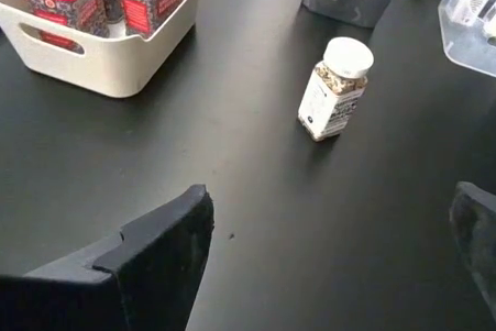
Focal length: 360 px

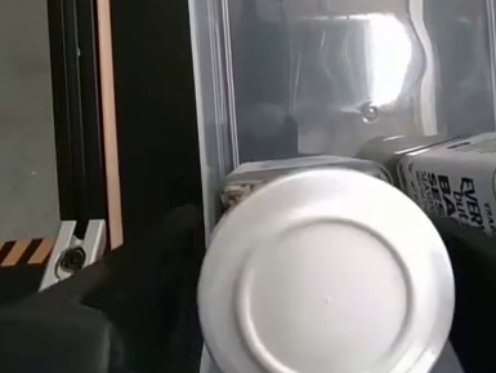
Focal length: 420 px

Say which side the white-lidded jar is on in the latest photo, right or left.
right
